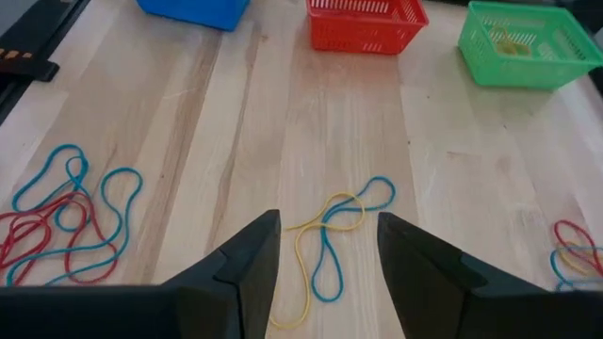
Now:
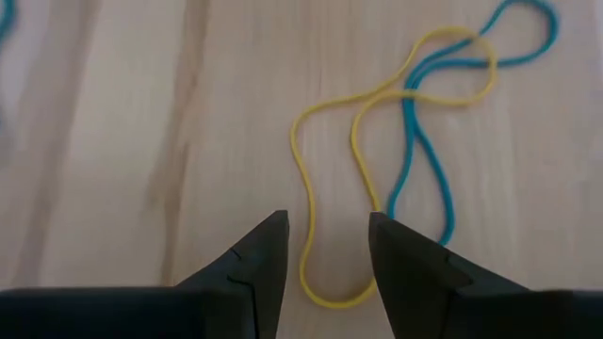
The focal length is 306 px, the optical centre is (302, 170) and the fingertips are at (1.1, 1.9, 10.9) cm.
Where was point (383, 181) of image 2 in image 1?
[310, 267]
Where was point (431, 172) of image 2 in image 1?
[333, 262]
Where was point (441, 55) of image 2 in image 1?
[339, 205]
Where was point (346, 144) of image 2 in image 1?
[292, 248]
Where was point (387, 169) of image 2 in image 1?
[312, 260]
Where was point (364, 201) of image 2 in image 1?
[300, 277]
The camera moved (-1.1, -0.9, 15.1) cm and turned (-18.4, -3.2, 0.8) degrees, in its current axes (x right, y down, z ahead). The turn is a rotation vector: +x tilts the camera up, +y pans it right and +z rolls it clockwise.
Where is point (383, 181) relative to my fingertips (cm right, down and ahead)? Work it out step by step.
Match in image 1: (310, 267)
Lens distortion: small
Corrected for the turn = (310, 267) rotated by (18.4, 3.2, -0.8) degrees = (327, 166)
Parallax in x = 327 - 383 = -56 px
Pixels from centre = 327 - 302 = 25 px
Depth = (focal length × move right - pixels from centre × move ahead) / parallax = (306 × (-1.1) - 25 × 15.1) / (-56) = (-336.6 - 377.5) / (-56) = -714.1 / (-56) = 12.8 cm
Right of the camera = (x - centre x) × depth / focal length = (383 - 302) × 12.8 / 306 = 3.4 cm
Down from the camera = (y - centre y) × depth / focal length = (181 - 170) × 12.8 / 306 = 0.5 cm
From the fingertips = (right, down, depth) - fingertips = (3.4, 0.5, 12.8) - (1.1, 1.9, 10.9) = (2.3, -1.4, 1.9) cm
Would closing now pinch that exact spot? no
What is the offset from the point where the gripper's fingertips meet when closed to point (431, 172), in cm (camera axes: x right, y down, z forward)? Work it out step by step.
Match in image 1: (333, 262)
Lens distortion: small
Corrected for the turn = (333, 262) rotated by (18.4, 3.2, -0.8) degrees = (349, 161)
Parallax in x = 349 - 431 = -82 px
Pixels from centre = 349 - 302 = 47 px
Depth = (focal length × move right - pixels from centre × move ahead) / parallax = (306 × (-1.1) - 47 × 15.1) / (-82) = (-336.6 - 709.7) / (-82) = -1046.3 / (-82) = 12.8 cm
Right of the camera = (x - centre x) × depth / focal length = (431 - 302) × 12.8 / 306 = 5.4 cm
Down from the camera = (y - centre y) × depth / focal length = (172 - 170) × 12.8 / 306 = 0.1 cm
From the fingertips = (right, down, depth) - fingertips = (5.4, 0.1, 12.8) - (1.1, 1.9, 10.9) = (4.3, -1.8, 1.9) cm
Would closing now pinch that exact spot? no
